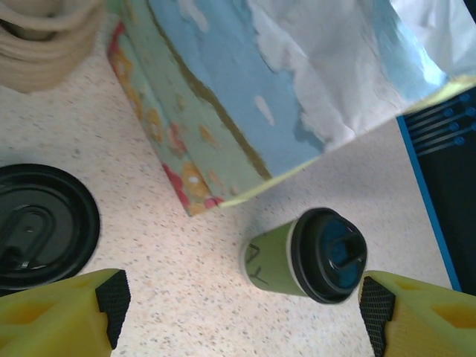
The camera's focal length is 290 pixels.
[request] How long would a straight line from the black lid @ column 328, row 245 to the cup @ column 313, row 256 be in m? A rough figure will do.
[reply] In the real scene, the black lid @ column 328, row 245 and the cup @ column 313, row 256 are separated by 0.02 m, point to point.
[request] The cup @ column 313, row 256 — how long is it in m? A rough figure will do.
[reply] Lengthwise, the cup @ column 313, row 256 comes in at around 0.12 m.
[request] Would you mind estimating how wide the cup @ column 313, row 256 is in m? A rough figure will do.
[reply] For the cup @ column 313, row 256, the width is 0.08 m.
